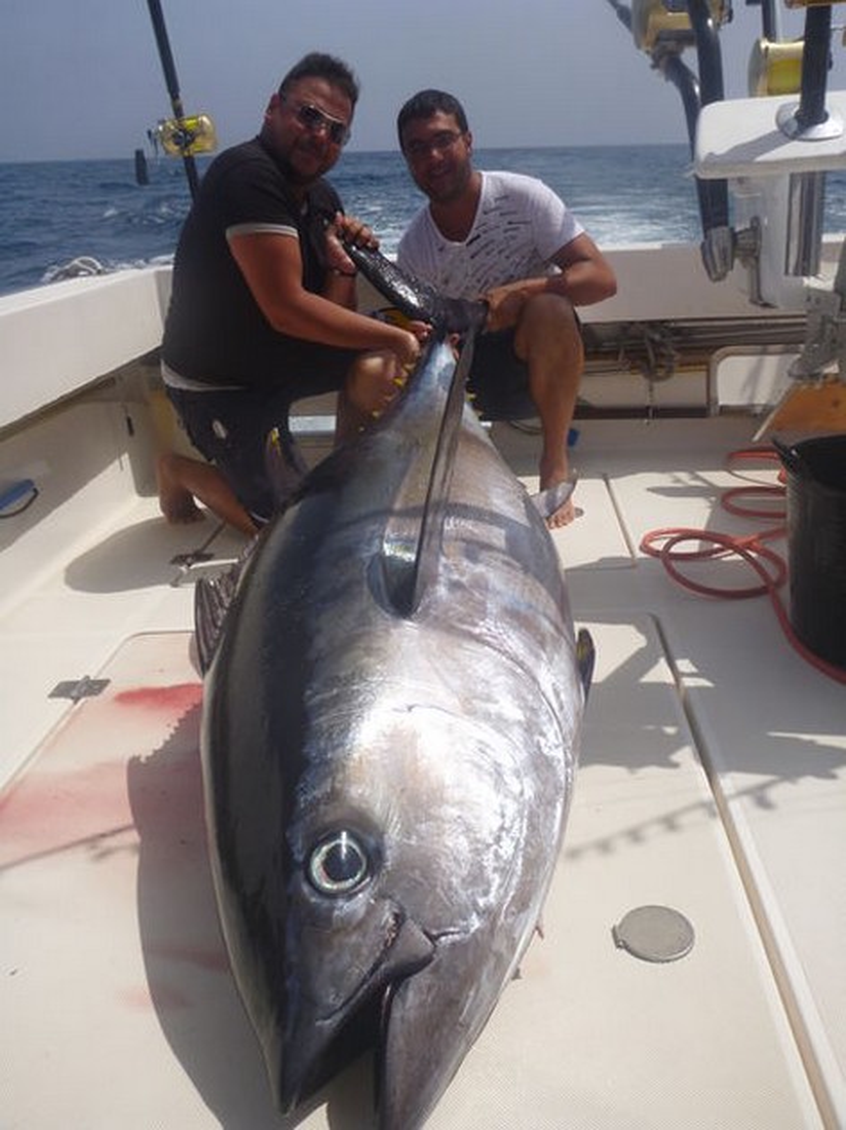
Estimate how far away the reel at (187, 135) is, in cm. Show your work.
Edges: (150, 141), (215, 131)
Physical span: about 19.2 cm
Apparent span = sqrt((215 - 150)^2 + (141 - 131)^2) = 66 px
Focal length: about 910 px
Distance from the camera = focal length * physical span / apparent span = 910 * 19.2 / 66 = 264.7 cm
